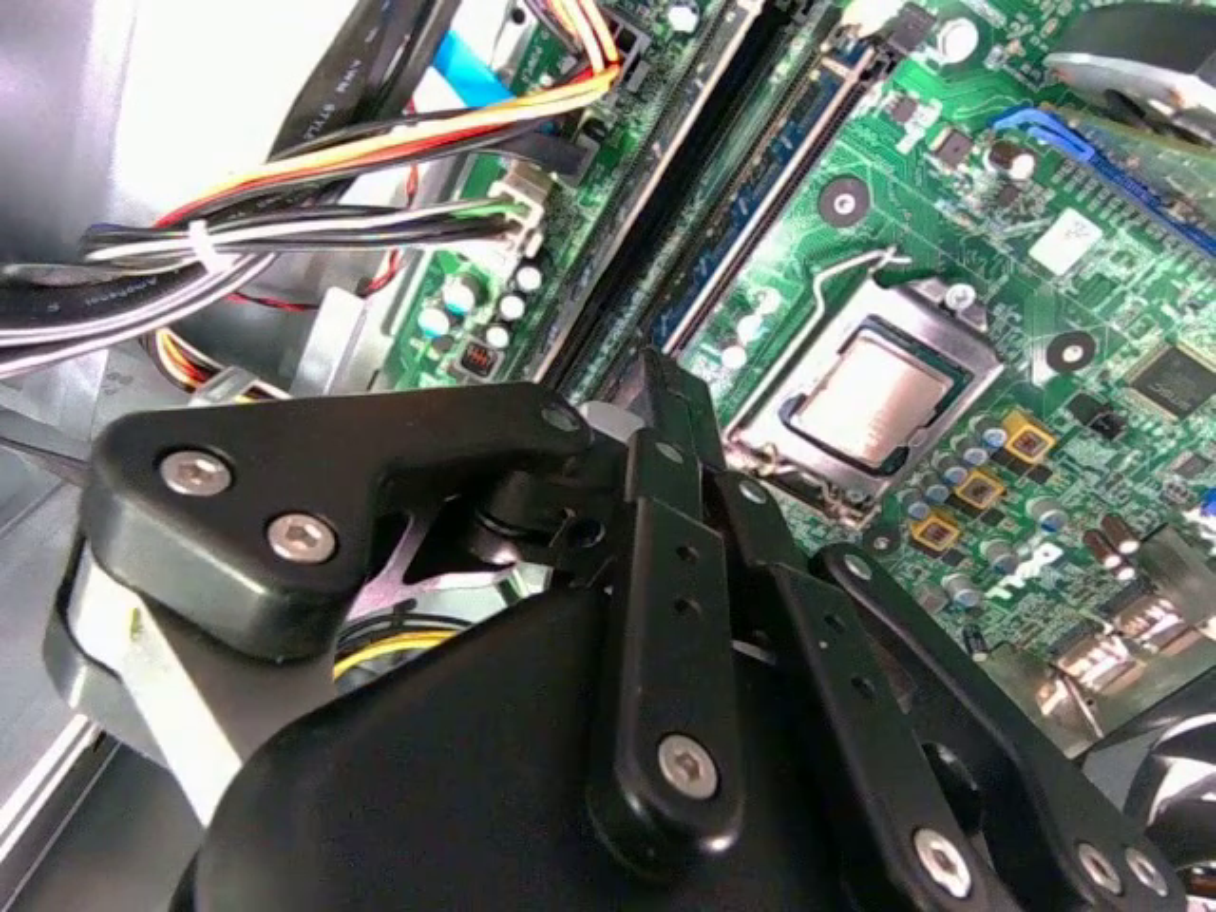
The estimated width of the processor socket seen at (855, 407) is 64 mm.
